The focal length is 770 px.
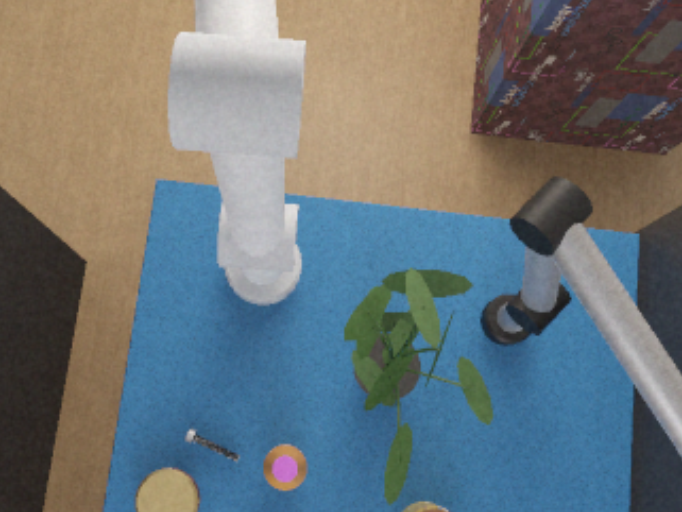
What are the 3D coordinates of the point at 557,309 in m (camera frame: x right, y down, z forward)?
(0.260, 0.065, 0.959)

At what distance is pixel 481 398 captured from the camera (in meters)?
0.954

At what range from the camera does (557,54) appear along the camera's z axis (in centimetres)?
158.9

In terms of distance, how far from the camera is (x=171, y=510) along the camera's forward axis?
0.999m

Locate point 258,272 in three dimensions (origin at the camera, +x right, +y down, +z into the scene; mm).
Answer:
(-108, 23, 998)

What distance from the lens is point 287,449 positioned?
953mm

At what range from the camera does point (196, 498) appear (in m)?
1.007

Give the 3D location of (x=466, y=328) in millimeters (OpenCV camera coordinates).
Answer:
(177, 104, 1118)

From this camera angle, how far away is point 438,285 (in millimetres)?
791

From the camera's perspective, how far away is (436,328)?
29.13 inches

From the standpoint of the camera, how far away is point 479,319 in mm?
1122

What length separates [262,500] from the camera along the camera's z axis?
3.424ft
